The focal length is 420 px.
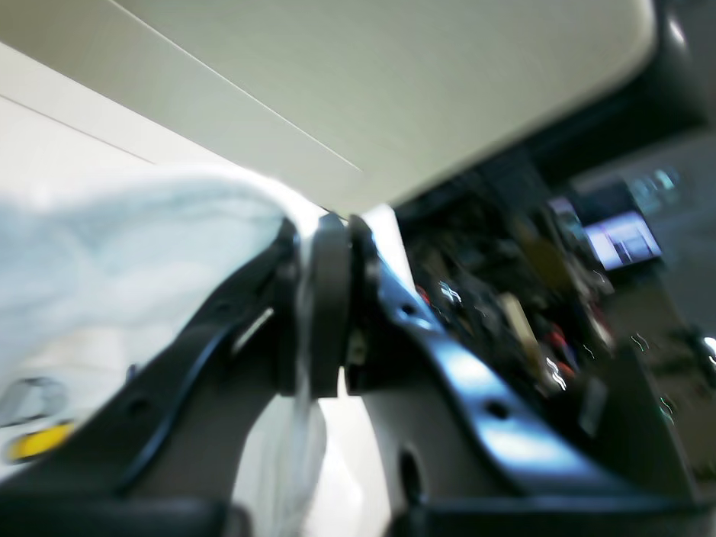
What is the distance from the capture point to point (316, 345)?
0.099m

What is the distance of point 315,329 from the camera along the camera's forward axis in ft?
0.319

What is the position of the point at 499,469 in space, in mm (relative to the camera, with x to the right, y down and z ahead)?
(18, 26, 54)

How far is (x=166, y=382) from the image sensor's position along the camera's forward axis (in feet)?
0.208

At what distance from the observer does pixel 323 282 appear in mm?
96

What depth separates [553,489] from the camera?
5.3cm

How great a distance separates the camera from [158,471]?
0.171ft

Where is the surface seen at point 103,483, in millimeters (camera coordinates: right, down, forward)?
(-31, 26, 47)

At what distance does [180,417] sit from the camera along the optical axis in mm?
58

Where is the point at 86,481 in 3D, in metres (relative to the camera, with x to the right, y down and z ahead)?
(-0.033, 0.026, 0.047)

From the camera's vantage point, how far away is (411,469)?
0.253 ft

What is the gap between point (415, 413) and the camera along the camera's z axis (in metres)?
0.075
